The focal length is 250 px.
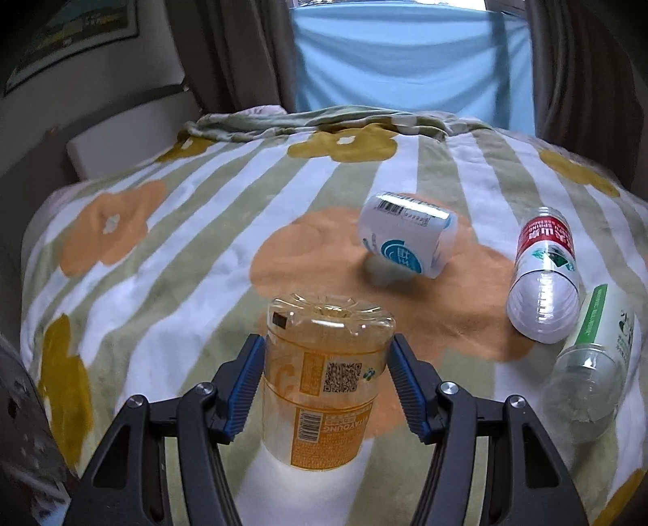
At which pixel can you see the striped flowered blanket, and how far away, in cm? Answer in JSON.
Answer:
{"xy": [195, 259], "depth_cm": 26.9}

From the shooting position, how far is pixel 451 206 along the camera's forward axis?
0.874 ft

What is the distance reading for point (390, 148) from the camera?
41.6 cm

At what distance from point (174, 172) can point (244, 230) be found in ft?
1.164

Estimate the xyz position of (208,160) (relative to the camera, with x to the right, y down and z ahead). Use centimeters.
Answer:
(-27.5, -27.0, 50.2)

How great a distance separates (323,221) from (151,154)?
2.767 ft

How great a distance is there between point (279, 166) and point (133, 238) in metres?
0.295

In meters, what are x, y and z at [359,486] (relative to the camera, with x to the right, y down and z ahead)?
(0.018, 0.111, 0.094)

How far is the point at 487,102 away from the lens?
2.106 ft

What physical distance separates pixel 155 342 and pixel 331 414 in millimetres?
176

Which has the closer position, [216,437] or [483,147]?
[216,437]

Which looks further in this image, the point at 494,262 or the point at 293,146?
the point at 293,146

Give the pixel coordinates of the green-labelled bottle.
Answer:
(595, 348)

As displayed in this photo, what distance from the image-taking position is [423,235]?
6.63 inches

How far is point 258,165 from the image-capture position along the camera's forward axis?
1.451ft

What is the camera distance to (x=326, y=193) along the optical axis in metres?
0.330

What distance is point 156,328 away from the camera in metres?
0.192

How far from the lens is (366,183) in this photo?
335 millimetres

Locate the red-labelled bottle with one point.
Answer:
(545,259)

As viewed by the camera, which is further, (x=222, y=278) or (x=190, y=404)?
(x=222, y=278)

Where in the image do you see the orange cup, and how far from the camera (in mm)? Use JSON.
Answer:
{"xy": [324, 380], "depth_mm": 98}
